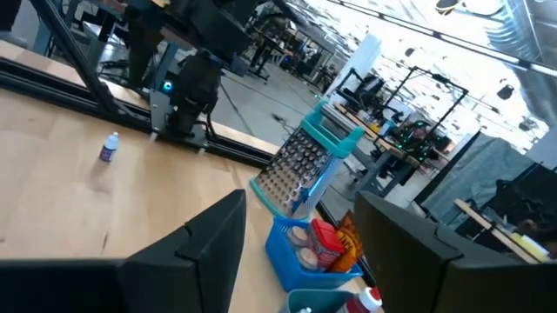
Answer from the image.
Prompt: Okay, point (540,116) versus point (384,56): which one's closer to the camera?
Options: point (384,56) | point (540,116)
Response: point (540,116)

Prompt: Is it point (127,287) or point (497,103) that's farther from the camera?
Options: point (497,103) | point (127,287)
Response: point (497,103)

Prompt: Is point (411,288) or is point (469,60) the farther one from the camera?
Options: point (411,288) | point (469,60)
Response: point (469,60)

Prompt: Depth of point (390,46) from the viewer?
Options: 8.3 ft | 15.2 ft | 50.9 ft | 27.8 ft
Response: 15.2 ft

Prompt: Not the pixel distance, the real one: how far is point (384,56) from point (469,60)?
Options: 7.5 ft | 14.0 ft | 4.0 ft
Response: 4.0 ft

